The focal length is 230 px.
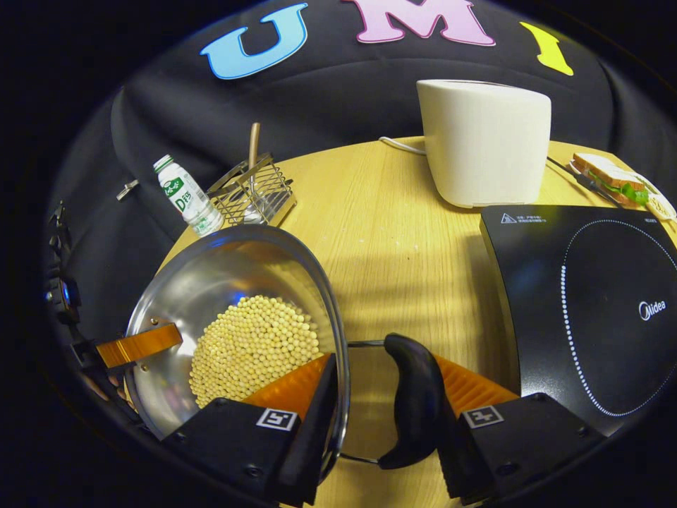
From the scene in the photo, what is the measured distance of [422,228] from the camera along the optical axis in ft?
0.766

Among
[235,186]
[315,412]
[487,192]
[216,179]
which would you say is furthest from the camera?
[216,179]

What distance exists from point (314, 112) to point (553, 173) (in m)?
0.596

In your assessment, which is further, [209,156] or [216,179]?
[216,179]

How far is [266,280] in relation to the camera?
20.9cm

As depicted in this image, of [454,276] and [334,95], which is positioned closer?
[454,276]

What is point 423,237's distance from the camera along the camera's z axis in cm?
22.5

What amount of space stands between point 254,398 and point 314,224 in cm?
25.3

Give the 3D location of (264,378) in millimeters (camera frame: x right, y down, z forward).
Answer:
(-68, 115, 157)

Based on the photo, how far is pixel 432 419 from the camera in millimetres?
65

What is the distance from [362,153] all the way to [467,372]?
0.469 m

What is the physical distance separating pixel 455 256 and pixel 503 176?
11.1cm

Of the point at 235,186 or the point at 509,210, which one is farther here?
the point at 235,186

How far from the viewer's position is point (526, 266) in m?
0.111

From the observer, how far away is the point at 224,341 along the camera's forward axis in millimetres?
200

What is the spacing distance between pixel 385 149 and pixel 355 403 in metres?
0.484

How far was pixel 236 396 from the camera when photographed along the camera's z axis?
0.485 feet

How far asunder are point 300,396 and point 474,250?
0.200 meters

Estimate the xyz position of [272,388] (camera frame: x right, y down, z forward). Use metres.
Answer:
(-0.037, 0.075, 0.093)

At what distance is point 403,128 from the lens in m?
0.527

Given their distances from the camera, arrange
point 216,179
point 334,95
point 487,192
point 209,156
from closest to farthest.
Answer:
point 487,192 → point 334,95 → point 209,156 → point 216,179

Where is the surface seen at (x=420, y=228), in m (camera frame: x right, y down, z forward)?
(0.089, -0.033, 0.235)

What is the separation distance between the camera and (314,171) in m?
0.439
